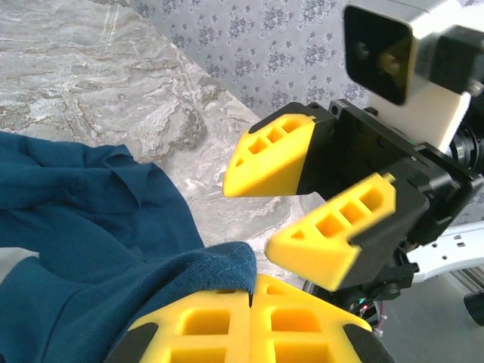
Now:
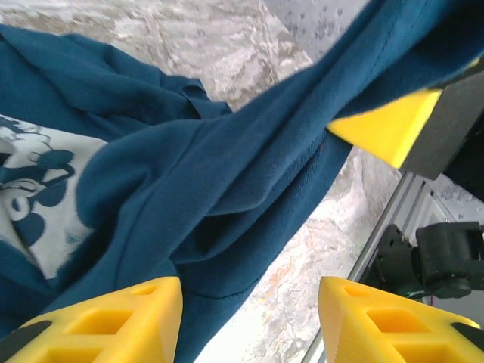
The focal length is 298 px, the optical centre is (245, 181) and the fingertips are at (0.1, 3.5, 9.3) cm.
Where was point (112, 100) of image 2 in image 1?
[32, 193]
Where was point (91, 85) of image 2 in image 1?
[8, 185]
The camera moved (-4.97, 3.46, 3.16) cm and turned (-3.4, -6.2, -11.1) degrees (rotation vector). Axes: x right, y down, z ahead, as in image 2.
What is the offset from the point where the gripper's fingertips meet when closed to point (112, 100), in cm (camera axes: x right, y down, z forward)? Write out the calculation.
Match in image 1: (32, 193)
Lens distortion: small
Without the rotation = (32, 193) rotated by (3.4, 6.2, 11.1) degrees = (80, 140)
Disparity in y = 140 − 100 = 40 px
Pixels from centre = 140 − 181 = -41 px
Depth = (focal length × move down − pixels from centre × move ahead) / disparity = (298 × 3.46 − (-41) × 3.16) / 40 = (1031.08 − (-129.56)) / 40 = 1160.64 / 40 = 29.0 cm
Right of the camera ≈ -13.1 cm
Down from the camera ≈ -8.0 cm
From the fingertips = (right, down, depth) − fingertips = (-13.1, -8.0, 29.0) − (0.1, 3.5, 9.3) = (-13.2, -11.5, 19.7) cm
Between the fingers? no
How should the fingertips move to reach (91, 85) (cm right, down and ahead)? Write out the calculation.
Match in image 1: (8, 185)
Lens distortion: small
Without the rotation = (8, 185) rotated by (3.4, 6.2, 11.1) degrees = (60, 128)
Disparity in y = 128 − 85 = 43 px
Pixels from centre = 128 − 181 = -53 px
Depth = (focal length × move down − pixels from centre × move ahead) / disparity = (298 × 3.46 − (-53) × 3.16) / 43 = (1031.08 − (-167.48)) / 43 = 1198.56 / 43 = 27.9 cm
Right of the camera ≈ -14.6 cm
Down from the camera ≈ -9.1 cm
From the fingertips = (right, down, depth) − fingertips = (-14.6, -9.1, 27.9) − (0.1, 3.5, 9.3) = (-14.7, -12.6, 18.6) cm
Between the fingers? no
